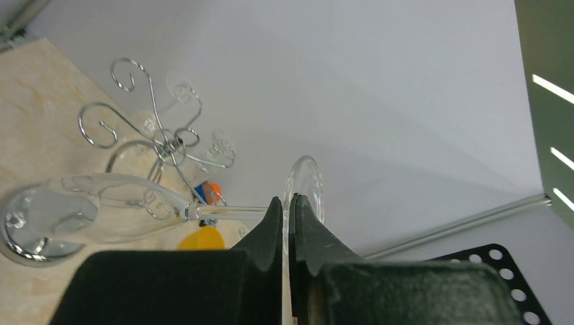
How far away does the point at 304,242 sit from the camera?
3.36 inches

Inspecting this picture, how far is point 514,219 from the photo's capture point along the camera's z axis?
3.109ft

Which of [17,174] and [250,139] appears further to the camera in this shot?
[250,139]

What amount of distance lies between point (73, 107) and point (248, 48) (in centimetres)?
42.4

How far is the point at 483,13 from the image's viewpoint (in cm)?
62.7

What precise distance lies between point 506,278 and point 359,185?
446 mm

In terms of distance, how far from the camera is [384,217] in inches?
40.82

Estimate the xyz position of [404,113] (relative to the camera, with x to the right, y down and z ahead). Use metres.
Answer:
(0.304, -0.132, 0.786)

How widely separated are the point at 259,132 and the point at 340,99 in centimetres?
24.3

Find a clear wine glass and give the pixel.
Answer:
(101, 215)

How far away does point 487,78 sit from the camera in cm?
71.6

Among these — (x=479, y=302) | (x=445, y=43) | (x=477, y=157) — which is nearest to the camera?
(x=479, y=302)

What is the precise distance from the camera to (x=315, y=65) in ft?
2.341

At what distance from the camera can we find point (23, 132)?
1.806 ft

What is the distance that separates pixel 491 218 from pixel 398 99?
1.882ft

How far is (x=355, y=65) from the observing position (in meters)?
0.710

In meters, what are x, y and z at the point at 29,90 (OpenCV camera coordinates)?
(-0.538, -0.148, 0.593)

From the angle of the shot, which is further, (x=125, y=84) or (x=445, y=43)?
(x=125, y=84)
